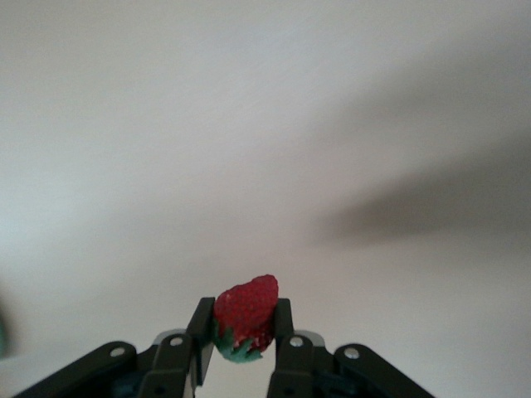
Estimate the camera's range to the small red strawberry. (Unit: centimeters) Reply in plain English.
Answer:
Looks like 13.2 cm.
How far should the jaws open to grab the small red strawberry, in centimeters? Reply in plain English.
Answer:
Looks like 2.5 cm.
